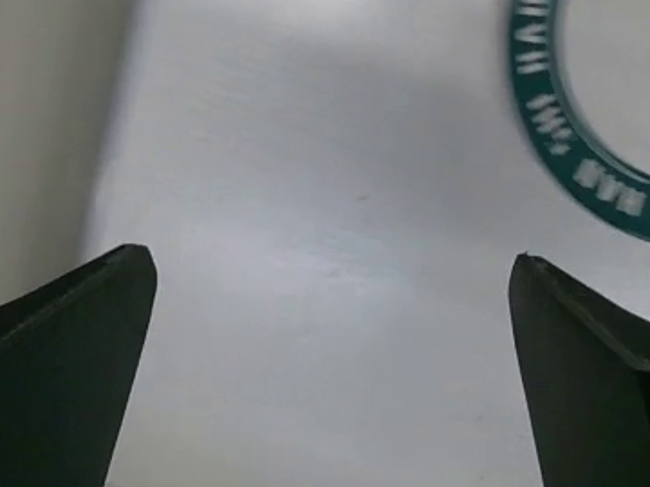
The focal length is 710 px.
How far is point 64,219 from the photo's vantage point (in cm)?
33.9

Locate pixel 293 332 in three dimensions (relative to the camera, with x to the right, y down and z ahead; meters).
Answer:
(-0.015, 0.042, 0.348)

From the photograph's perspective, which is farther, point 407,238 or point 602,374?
point 407,238

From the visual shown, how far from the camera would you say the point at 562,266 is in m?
0.319

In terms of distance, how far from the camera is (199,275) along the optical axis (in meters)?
0.342

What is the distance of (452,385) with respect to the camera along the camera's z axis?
1.142ft

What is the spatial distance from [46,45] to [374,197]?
15.6 centimetres

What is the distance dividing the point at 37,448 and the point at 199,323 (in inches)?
9.85

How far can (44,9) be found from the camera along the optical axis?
0.295m

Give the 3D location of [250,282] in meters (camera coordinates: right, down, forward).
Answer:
(-0.035, 0.018, 0.341)

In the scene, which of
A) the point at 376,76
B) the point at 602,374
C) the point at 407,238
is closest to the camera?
the point at 602,374

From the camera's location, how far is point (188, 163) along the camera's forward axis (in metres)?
0.322

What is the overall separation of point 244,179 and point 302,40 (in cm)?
6.8

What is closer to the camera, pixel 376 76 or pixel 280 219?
pixel 376 76

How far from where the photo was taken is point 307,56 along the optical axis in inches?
11.71

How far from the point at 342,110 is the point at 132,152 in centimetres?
9.8

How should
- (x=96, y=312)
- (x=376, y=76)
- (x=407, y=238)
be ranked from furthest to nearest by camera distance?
(x=407, y=238)
(x=376, y=76)
(x=96, y=312)

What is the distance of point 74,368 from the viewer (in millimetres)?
115

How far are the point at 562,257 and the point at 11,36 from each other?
0.260m

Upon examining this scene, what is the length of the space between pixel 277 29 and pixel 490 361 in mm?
183

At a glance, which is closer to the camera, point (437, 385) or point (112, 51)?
point (112, 51)

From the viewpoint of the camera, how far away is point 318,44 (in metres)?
0.295

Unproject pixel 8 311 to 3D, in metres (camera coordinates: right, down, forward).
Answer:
(-0.047, 0.010, 0.108)
